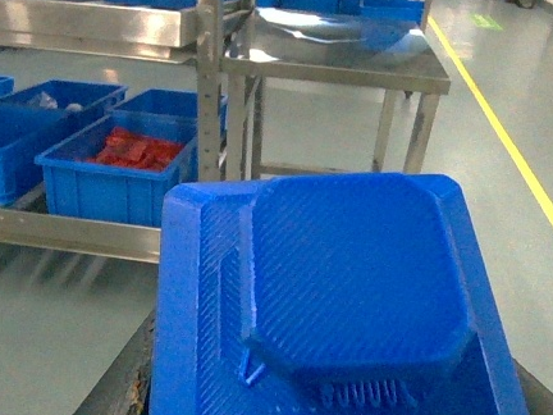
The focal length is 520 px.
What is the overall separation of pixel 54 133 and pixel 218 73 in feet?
2.234

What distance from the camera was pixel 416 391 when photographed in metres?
0.062

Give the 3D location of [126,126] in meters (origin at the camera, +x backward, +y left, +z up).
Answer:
(-1.732, 0.507, 0.275)

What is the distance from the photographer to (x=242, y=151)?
56.39 inches

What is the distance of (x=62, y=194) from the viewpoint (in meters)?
1.352

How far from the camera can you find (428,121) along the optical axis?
1271 mm

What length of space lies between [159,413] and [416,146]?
1317mm

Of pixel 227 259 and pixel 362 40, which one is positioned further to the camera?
pixel 362 40

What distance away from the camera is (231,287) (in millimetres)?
68

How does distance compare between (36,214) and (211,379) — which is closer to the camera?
(211,379)

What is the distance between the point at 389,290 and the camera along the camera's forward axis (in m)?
0.064

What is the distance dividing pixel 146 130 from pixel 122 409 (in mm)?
1732

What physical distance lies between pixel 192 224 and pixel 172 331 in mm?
14

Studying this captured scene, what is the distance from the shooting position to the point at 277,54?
130.0 centimetres

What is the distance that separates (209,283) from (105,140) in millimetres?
1711

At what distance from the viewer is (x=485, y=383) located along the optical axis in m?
0.068

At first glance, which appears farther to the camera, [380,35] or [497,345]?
[380,35]

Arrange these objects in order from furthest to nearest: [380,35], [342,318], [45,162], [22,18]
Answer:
1. [380,35]
2. [45,162]
3. [22,18]
4. [342,318]

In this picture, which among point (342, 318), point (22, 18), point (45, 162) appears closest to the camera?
point (342, 318)

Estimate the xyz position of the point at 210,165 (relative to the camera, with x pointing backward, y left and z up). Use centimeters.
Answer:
(-136.7, 17.5, 11.0)

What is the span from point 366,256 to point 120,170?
1288mm

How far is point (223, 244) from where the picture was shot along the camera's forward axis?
0.230 ft

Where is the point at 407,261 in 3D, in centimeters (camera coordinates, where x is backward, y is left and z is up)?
(-6.6, -1.6, -0.7)
